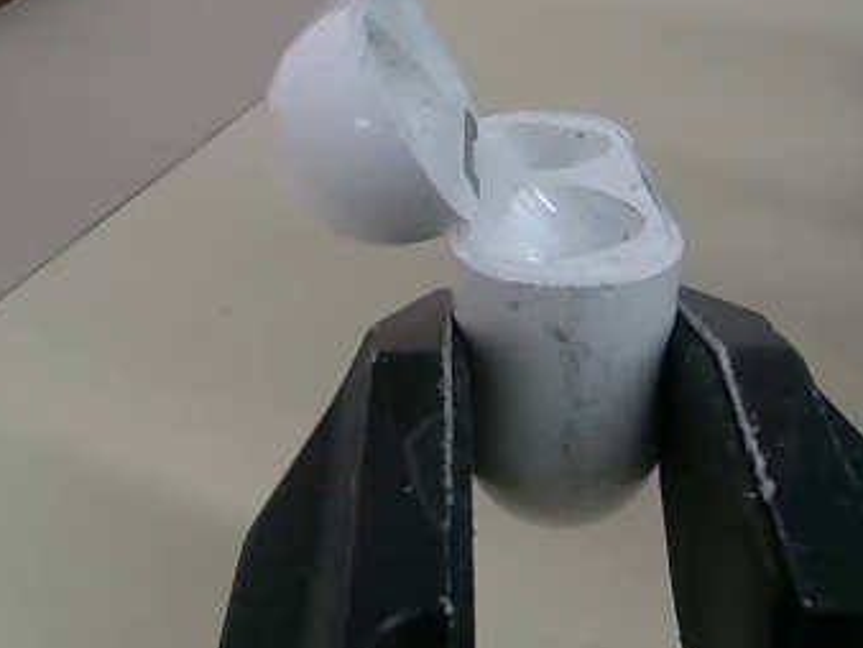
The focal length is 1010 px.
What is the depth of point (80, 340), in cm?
28.1
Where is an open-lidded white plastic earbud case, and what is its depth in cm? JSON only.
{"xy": [547, 210], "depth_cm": 9.1}
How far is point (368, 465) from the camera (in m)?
0.068
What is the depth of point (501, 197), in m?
0.092
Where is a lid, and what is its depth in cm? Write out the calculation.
Pixel: (366, 100)
Edges: (320, 17), (430, 236)
Size in pixels = √((430 - 320)² + (236 - 17)²) = 245 px
Physical size ≈ 2.1 cm
Distance from the camera = focal length · physical size / size in pixels = 1010 · 2.1 / 245 = 8.7 cm
